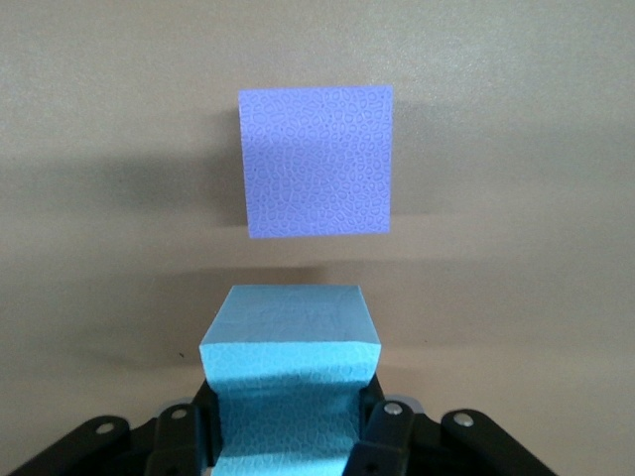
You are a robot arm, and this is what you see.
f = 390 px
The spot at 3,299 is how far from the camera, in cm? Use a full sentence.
Along the camera's viewing axis, the spot at 3,299 is 22.7 centimeters out.
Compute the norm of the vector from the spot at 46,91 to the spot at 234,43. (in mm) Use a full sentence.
In the real scene, the spot at 46,91 and the spot at 234,43 are separated by 100 millimeters, point to point.
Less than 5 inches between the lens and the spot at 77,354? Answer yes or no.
No
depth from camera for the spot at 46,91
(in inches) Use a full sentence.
Measured from the camera, the spot at 46,91 is 7.7 inches away.
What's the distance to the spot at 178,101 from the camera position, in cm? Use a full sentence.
In camera coordinates, the spot at 178,101 has a depth of 19.8 centimeters.
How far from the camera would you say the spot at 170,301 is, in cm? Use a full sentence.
The estimated depth of the spot at 170,301 from the camera is 23.1 centimeters.
